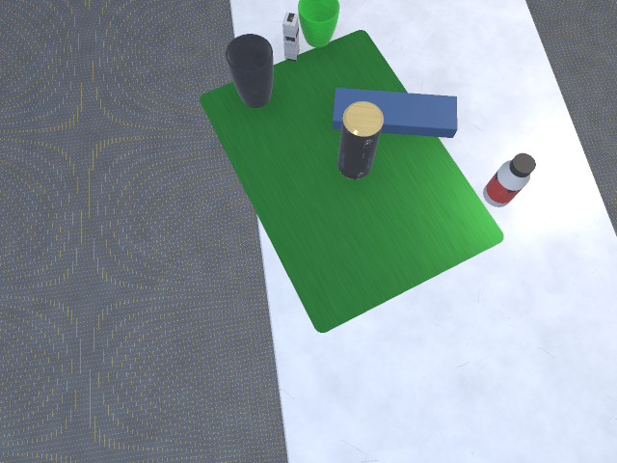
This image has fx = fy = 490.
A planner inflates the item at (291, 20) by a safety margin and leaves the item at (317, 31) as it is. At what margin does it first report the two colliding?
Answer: About 0.010 metres
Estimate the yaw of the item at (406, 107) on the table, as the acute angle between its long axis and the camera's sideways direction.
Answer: About 5 degrees
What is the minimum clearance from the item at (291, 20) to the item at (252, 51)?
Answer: About 0.051 metres
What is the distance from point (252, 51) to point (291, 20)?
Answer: About 0.077 metres
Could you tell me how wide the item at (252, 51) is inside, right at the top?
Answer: About 0.063 metres
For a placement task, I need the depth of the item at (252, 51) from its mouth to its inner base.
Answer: About 0.099 metres
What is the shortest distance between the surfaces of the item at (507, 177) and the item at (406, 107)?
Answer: About 0.091 metres
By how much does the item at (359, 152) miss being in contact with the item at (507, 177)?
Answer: About 0.173 metres
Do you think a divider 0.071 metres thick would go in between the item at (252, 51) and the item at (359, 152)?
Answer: Yes
